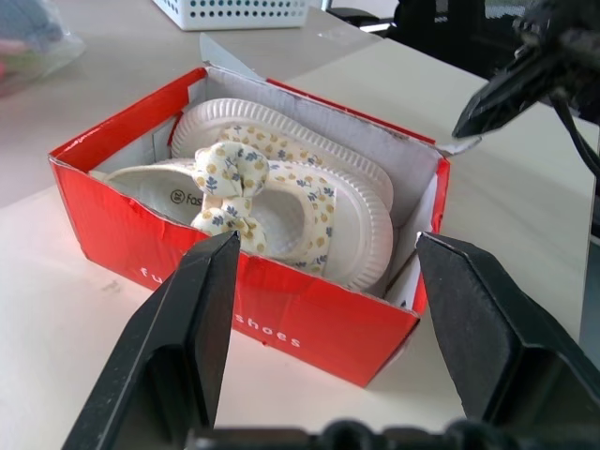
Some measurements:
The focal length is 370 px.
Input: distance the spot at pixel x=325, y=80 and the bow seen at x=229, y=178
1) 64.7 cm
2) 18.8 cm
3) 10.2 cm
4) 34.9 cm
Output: 4
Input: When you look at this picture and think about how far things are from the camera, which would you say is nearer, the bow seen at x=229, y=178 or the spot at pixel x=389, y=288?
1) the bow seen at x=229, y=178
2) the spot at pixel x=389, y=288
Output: 1
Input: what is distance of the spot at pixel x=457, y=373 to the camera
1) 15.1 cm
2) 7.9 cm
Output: 2
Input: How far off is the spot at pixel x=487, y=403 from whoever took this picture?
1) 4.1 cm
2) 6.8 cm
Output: 2
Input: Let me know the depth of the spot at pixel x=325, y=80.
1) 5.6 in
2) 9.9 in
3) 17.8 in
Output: 3
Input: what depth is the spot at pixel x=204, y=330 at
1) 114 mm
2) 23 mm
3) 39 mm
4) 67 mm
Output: 4
